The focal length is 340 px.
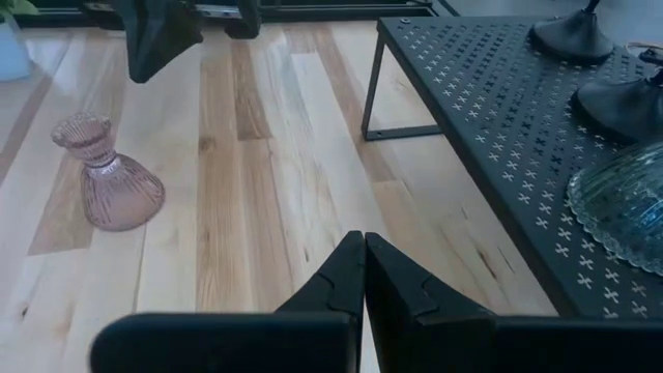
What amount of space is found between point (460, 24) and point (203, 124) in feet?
0.957

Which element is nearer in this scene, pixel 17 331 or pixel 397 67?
pixel 17 331

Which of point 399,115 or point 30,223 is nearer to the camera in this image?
point 30,223

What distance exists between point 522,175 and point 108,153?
0.296 m

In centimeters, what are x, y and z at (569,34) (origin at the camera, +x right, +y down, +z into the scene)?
(20.2, -13.1, 28.4)

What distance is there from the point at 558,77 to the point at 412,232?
0.175m

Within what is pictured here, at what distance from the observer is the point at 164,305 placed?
0.259 metres

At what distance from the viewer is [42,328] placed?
0.242 metres

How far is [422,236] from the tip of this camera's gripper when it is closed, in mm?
226

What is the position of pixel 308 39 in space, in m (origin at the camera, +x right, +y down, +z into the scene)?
(-0.038, -0.239, 0.540)

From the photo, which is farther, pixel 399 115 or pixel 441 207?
pixel 399 115

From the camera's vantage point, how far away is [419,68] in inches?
10.03

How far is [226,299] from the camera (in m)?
0.266

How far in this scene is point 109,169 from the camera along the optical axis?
27.5cm

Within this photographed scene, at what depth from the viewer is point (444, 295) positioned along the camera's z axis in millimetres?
64

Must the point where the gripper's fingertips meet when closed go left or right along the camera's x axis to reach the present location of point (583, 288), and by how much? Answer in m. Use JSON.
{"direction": "right", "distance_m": 0.101}

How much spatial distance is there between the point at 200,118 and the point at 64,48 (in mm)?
253

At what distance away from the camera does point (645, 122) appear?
0.687 ft

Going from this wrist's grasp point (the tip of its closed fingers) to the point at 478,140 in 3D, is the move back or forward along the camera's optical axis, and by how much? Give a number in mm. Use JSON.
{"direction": "forward", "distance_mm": 99}

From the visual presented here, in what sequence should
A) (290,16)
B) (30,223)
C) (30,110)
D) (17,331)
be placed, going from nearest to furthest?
(17,331) → (30,223) → (30,110) → (290,16)

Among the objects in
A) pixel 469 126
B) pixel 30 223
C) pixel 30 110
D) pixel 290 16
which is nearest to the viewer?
pixel 469 126

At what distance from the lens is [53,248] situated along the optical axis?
0.923 ft

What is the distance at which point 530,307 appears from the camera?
28.4 centimetres

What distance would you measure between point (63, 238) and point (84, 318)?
0.264 ft

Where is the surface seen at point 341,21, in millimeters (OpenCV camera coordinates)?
(17, -293, 590)

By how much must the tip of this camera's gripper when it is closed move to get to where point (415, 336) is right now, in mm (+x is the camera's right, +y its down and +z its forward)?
(4, 6, -52)

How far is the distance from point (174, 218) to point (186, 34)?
18.5 centimetres
